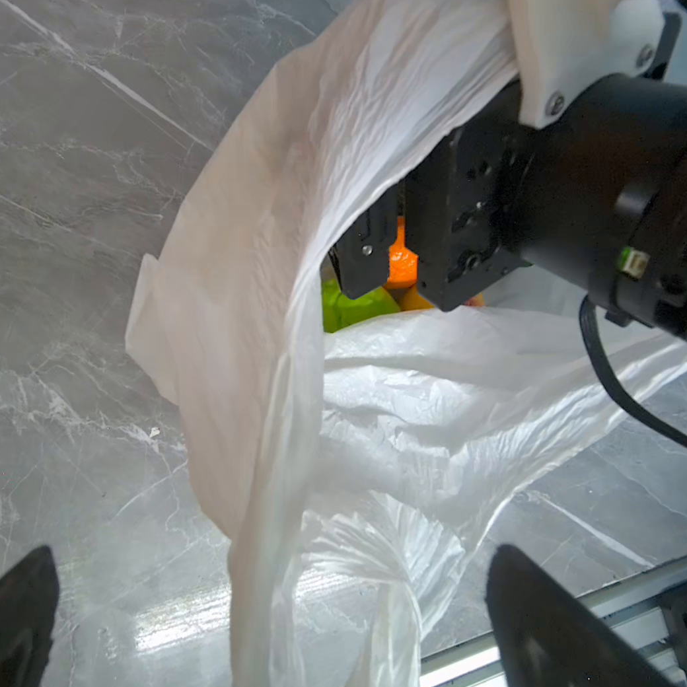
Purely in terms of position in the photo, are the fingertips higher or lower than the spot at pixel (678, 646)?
Higher.

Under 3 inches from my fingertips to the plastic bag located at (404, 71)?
Nope.

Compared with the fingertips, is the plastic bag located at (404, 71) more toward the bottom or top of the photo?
Top.

